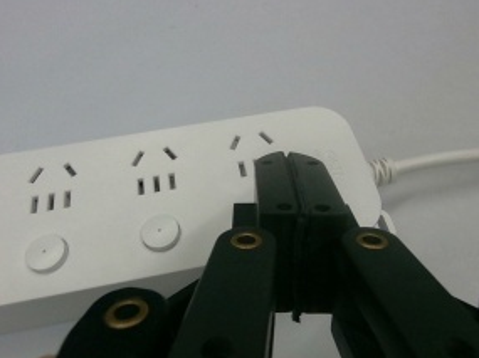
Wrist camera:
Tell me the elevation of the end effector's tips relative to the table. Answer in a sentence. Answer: To bring its tips level with the table, the hand must descend 6.2 cm.
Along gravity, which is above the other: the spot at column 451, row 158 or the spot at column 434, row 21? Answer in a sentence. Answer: Of the spot at column 451, row 158 and the spot at column 434, row 21, the spot at column 451, row 158 is higher.
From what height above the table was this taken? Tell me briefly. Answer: The lens's height over the table is 16.0 cm.
